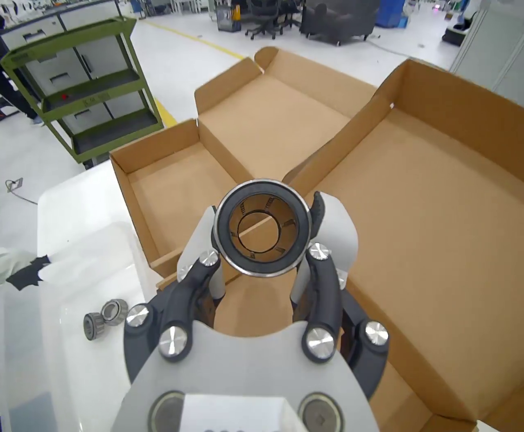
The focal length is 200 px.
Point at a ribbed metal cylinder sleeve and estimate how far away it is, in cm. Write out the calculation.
Position in the image: (223, 223)
Opposite edges: (254, 276), (271, 179)
Size in pixels = sqrt((271 - 254)**2 + (276 - 179)**2) = 98 px
True size ~ 5.1 cm
Depth = focal length * true size / size in pixels = 200 * 5.1 / 98 = 10.4 cm
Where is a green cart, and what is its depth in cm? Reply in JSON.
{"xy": [82, 82], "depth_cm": 124.2}
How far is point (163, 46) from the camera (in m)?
2.892
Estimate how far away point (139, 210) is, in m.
0.386
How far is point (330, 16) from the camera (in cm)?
240.5
